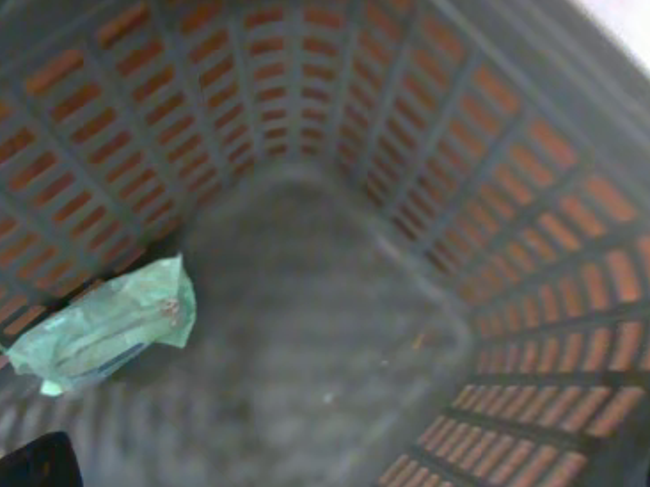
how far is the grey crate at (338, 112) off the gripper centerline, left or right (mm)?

Left 20 mm

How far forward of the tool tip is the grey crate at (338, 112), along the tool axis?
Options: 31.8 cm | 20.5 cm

31.8 cm

